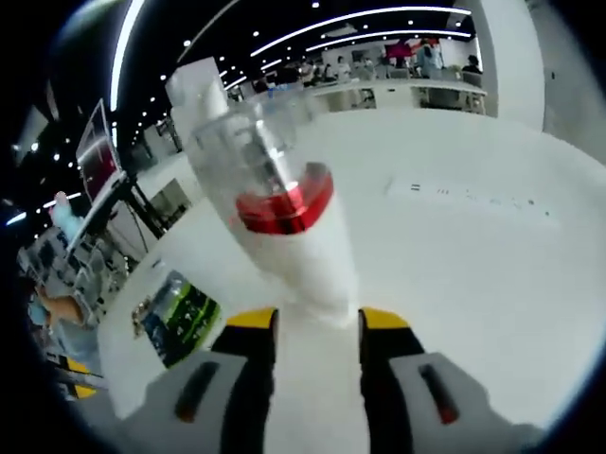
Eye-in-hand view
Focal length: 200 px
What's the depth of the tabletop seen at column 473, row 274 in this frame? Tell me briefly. The tabletop seen at column 473, row 274 lies at roughly 14.1 cm from the camera.
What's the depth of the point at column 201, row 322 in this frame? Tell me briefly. The point at column 201, row 322 lies at roughly 17.8 cm from the camera.
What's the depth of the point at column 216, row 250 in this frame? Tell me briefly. The point at column 216, row 250 lies at roughly 27.5 cm from the camera.
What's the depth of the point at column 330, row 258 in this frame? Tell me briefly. The point at column 330, row 258 lies at roughly 8.7 cm from the camera.
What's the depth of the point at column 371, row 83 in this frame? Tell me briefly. The point at column 371, row 83 lies at roughly 188.3 cm from the camera.
